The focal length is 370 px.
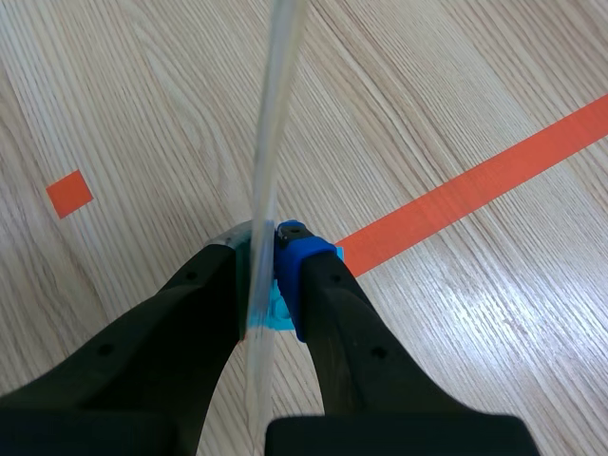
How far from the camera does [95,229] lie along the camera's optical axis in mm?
196

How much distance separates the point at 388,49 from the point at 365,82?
1.05 inches

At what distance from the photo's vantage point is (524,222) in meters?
0.194

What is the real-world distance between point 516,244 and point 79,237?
0.229 m

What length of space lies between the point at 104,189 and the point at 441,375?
0.199 m

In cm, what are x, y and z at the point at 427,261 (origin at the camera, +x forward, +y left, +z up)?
(19.0, -6.0, -1.8)

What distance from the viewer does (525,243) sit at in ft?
0.627

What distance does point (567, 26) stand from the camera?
222 mm

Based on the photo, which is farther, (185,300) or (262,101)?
(262,101)

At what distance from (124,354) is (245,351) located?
0.402 ft

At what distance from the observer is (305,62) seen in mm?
220

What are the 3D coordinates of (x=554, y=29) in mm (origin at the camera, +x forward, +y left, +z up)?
(222, -148, 119)

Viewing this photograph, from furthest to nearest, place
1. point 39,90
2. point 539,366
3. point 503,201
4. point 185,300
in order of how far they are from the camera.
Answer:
point 39,90, point 503,201, point 539,366, point 185,300

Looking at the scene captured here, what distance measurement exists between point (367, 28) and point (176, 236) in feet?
0.546

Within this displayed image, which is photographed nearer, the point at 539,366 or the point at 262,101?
the point at 539,366

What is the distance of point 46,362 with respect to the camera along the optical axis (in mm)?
180

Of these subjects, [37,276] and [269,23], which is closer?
[37,276]

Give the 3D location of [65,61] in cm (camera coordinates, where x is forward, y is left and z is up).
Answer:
(22.3, 14.9, 10.0)

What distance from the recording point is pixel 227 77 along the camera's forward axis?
218mm

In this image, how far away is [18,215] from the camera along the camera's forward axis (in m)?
0.199

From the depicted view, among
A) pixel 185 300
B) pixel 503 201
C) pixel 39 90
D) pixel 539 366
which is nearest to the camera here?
pixel 185 300

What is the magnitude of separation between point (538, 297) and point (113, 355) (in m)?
0.192

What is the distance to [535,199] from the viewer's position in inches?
7.74
